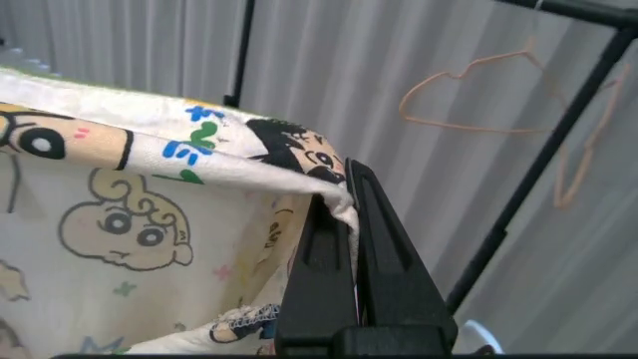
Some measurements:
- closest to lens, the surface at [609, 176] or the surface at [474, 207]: surface at [609, 176]
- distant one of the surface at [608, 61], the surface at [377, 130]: surface at [377, 130]
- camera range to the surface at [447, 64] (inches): 43.1
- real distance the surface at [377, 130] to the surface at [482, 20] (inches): 19.9
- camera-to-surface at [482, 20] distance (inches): 39.5
